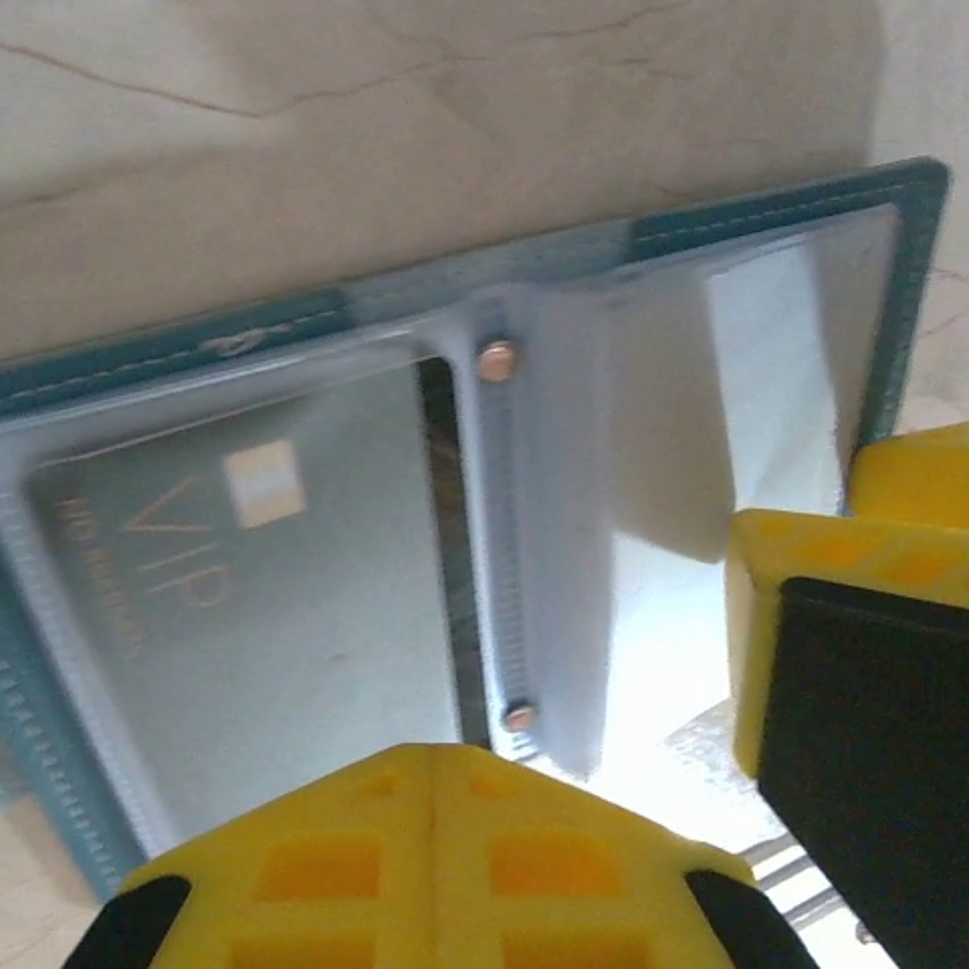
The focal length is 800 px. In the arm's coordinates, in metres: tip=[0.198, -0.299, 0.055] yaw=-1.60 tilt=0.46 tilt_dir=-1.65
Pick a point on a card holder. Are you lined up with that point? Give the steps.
Card holder: at (445, 483)
Where the gripper would land: (331, 627)
Error right in the image ≈ 0.019 m
Error up in the image ≈ 0.020 m
Image right, in the arm's axes = (cos(yaw), sin(yaw)) = (cos(-1.60), sin(-1.60)) = (-0.029, -1.000)
Image up, in the arm's axes = (-sin(yaw), cos(yaw)) = (1.000, -0.029)
Move = error right × image right + error up × image up = 0.019 × (-0.029, -1.000) + 0.020 × (1.000, -0.029) = (0.019, -0.020) m
New position = tip + move = (0.198, -0.299) + (0.019, -0.020) = (0.217, -0.319) m
Distance to move = √(0.019² + (-0.020)²) = 0.028 m
Lined up (within 0.02 m)? 0.028 ≥ 0.02, so no
